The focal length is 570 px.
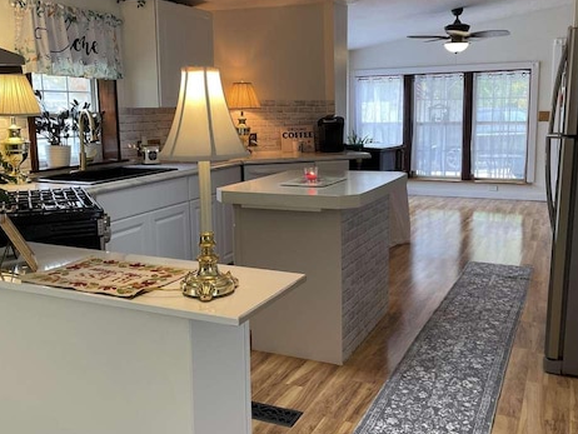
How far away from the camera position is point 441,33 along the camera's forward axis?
826 cm

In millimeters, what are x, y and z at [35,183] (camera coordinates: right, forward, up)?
(-1548, 3464, 207)

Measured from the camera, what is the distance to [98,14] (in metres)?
4.14

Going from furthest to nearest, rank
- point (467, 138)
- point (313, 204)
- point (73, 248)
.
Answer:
point (467, 138)
point (313, 204)
point (73, 248)

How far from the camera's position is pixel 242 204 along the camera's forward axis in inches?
117

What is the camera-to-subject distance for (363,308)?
10.7 feet

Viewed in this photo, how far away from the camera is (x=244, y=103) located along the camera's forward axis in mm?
5408

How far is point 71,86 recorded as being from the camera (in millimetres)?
4173

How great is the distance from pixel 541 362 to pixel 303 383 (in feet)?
4.06

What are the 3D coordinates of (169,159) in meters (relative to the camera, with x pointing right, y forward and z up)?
(-0.30, 1.41, 0.14)

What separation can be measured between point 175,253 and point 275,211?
1348 millimetres

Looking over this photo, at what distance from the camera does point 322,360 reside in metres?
3.00

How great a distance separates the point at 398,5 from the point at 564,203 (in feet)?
13.3

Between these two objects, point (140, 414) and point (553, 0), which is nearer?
point (140, 414)

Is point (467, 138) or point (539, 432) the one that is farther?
point (467, 138)

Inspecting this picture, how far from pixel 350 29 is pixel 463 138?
2.51 m

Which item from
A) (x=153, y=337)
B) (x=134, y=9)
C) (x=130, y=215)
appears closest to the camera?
(x=153, y=337)

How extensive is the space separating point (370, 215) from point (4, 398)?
2119 mm

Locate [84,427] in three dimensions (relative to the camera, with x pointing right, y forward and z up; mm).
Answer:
(-587, 1650, -602)

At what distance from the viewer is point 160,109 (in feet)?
15.9

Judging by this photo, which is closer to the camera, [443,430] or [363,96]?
[443,430]

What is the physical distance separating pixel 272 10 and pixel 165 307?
4.78 metres

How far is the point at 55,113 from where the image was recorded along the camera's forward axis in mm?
4018
